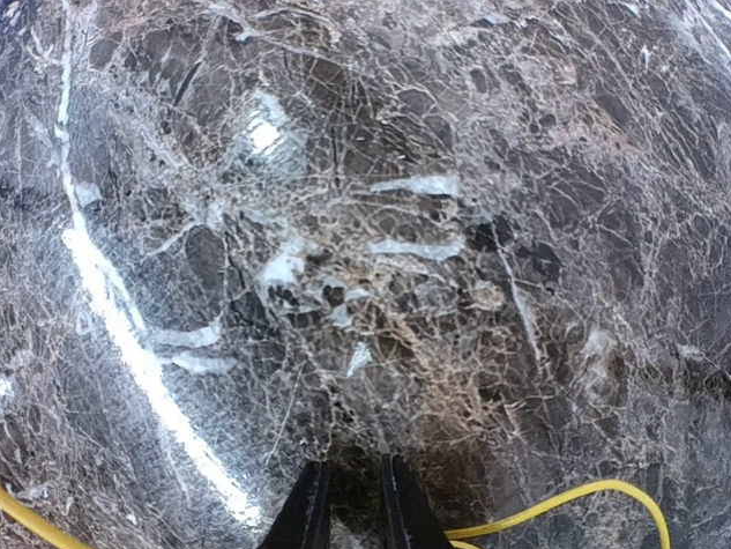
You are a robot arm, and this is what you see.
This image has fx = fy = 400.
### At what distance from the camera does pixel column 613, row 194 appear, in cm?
~9.8 cm

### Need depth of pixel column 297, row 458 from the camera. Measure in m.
~0.098 m

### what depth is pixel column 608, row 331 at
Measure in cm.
~9.6 cm

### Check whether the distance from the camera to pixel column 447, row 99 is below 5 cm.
nope

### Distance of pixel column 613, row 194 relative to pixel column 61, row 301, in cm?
~17.6 cm

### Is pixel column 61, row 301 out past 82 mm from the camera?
yep

